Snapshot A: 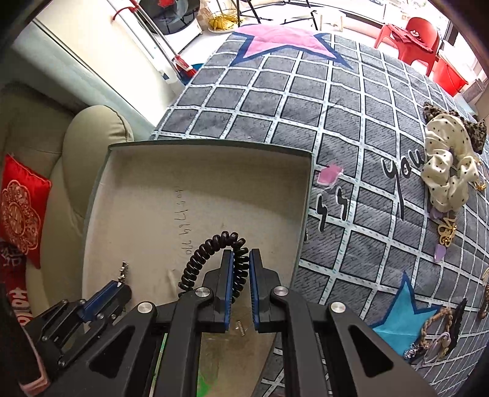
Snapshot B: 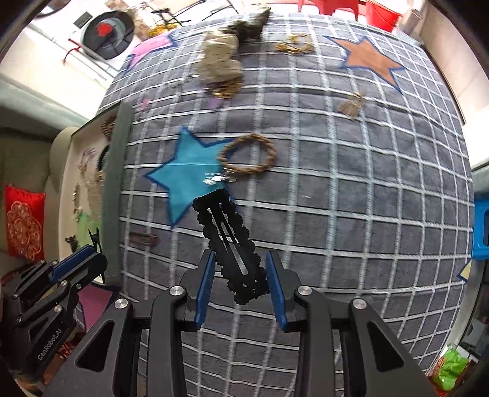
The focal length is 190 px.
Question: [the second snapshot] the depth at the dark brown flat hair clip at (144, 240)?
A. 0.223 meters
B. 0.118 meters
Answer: A

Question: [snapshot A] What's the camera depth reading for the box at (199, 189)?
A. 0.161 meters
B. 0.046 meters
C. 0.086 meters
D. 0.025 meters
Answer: A

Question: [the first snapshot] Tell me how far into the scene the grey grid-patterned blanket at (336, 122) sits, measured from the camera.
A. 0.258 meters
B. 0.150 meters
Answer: B

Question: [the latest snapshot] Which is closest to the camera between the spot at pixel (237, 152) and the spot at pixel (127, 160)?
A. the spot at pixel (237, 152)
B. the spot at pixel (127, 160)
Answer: A

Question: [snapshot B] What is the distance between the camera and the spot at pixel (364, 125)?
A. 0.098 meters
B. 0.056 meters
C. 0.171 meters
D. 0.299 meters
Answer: C

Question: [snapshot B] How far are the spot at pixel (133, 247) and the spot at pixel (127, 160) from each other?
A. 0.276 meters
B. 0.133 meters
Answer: B

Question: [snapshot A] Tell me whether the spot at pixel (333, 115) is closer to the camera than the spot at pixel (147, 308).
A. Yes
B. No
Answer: B

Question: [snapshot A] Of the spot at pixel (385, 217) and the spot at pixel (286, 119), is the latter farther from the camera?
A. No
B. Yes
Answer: B

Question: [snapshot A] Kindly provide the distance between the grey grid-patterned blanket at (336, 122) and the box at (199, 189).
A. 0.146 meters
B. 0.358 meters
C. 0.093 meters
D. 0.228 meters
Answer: A

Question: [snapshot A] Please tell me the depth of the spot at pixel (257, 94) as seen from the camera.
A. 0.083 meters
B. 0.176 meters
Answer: B

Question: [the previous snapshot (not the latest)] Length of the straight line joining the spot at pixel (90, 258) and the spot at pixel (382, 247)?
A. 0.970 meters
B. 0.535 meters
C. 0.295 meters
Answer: C

